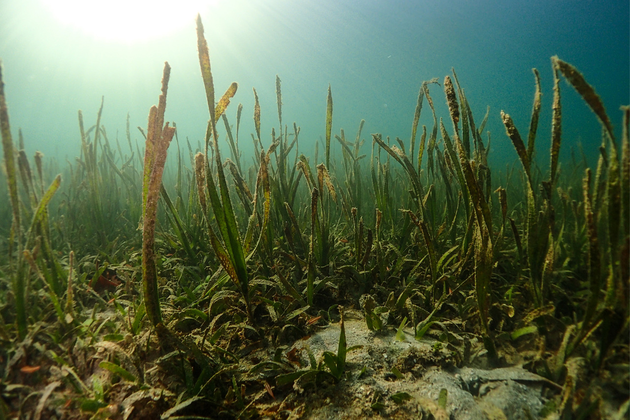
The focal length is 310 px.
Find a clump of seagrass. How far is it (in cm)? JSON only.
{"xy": [151, 196], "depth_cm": 54.5}
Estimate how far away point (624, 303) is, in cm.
42.6
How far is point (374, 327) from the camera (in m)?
0.671
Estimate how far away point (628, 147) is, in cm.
41.4
